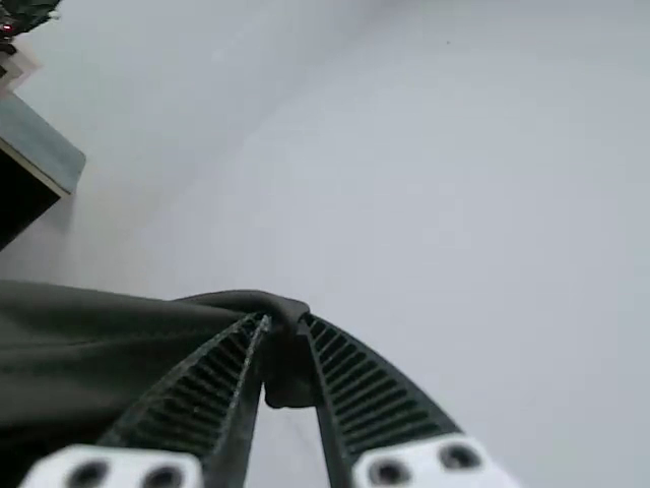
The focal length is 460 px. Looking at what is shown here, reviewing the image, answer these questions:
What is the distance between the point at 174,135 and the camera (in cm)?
108.0

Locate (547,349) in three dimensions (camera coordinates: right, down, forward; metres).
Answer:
(0.247, 0.120, 0.503)

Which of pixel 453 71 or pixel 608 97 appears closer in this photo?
pixel 608 97

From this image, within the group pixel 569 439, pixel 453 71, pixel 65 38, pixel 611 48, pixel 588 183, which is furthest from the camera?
pixel 65 38

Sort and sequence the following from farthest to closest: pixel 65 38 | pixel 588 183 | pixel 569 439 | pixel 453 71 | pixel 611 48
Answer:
pixel 65 38 > pixel 453 71 > pixel 611 48 > pixel 588 183 > pixel 569 439

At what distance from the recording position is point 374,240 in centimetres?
70.0

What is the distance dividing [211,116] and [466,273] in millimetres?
742

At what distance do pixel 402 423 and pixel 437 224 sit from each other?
0.596 metres

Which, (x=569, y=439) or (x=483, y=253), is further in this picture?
(x=483, y=253)

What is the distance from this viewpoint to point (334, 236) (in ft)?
2.438

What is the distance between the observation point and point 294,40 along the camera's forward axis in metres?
1.073

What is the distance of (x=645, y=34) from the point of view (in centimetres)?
67.4

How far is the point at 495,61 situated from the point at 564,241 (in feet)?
1.262

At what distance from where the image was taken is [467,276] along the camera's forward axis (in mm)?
595

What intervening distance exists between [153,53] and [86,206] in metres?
0.394

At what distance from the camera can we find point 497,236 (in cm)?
60.5

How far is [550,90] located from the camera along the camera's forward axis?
2.300 ft

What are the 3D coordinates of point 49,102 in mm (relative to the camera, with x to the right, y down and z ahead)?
(-581, -292, 997)

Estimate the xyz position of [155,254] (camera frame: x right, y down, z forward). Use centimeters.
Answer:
(-33.3, 3.4, 94.2)

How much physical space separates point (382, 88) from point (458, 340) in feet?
1.785

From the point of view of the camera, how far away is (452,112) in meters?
0.774

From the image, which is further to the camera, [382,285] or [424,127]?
[424,127]

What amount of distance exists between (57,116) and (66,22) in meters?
0.196
